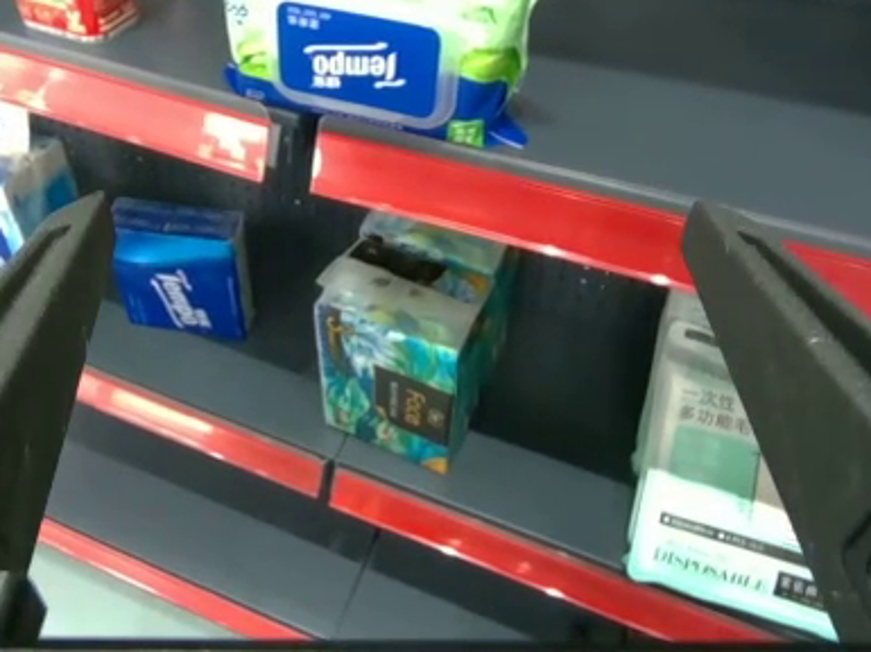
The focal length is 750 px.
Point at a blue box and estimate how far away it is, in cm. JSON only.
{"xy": [179, 256], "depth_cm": 72.0}
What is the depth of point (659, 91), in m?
0.47
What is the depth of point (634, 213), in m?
0.40
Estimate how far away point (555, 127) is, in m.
0.45
